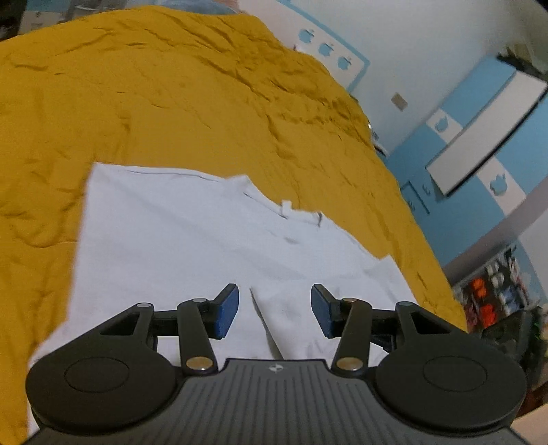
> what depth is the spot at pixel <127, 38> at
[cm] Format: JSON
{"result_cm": 47.9}
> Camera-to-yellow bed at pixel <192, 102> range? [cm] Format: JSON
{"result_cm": 44.7}
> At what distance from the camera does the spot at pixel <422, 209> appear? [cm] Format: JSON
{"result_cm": 161.4}
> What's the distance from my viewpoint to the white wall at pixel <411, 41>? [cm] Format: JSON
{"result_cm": 128.2}
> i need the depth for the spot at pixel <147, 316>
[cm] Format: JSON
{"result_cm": 8.2}
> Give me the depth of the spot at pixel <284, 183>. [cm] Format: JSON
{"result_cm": 44.2}
